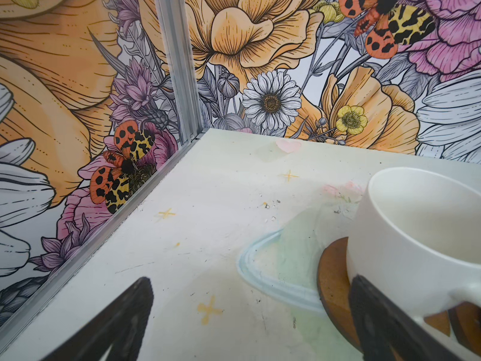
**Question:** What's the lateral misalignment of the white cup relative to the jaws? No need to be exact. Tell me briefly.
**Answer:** For the white cup: 8 centimeters right.

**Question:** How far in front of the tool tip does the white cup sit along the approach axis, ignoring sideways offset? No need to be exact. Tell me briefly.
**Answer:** Around 2 centimeters to go.

